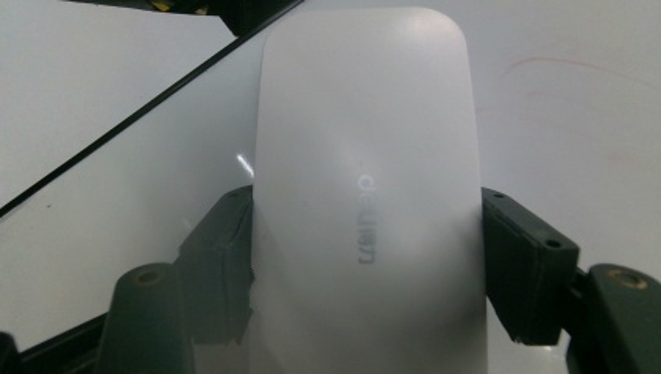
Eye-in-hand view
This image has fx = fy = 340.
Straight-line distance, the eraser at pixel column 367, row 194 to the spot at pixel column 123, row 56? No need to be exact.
275 mm
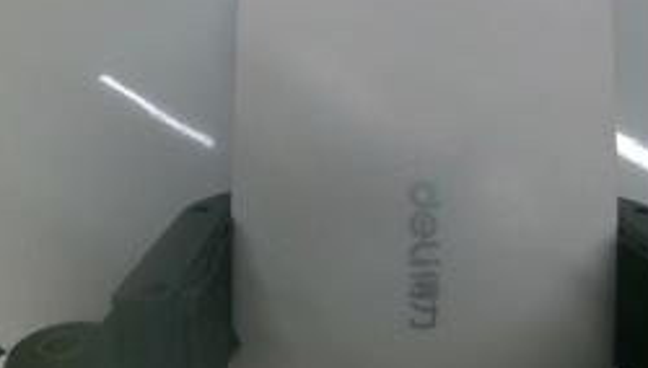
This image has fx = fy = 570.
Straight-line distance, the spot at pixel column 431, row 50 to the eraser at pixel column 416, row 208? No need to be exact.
25 mm
